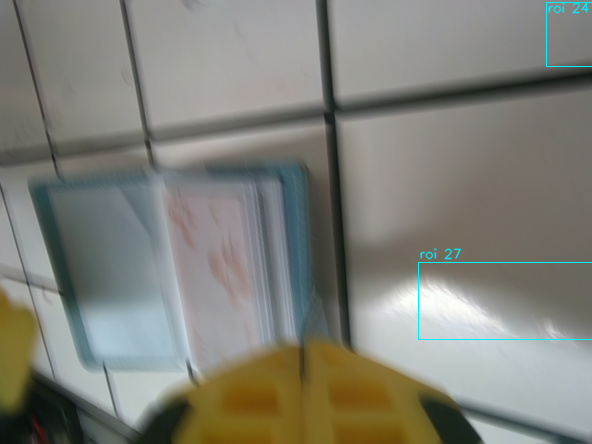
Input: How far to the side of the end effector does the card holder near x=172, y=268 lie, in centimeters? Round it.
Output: left by 6 cm
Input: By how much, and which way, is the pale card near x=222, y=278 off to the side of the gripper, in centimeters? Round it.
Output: left by 3 cm
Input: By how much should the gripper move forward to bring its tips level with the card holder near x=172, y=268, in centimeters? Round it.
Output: 7 cm
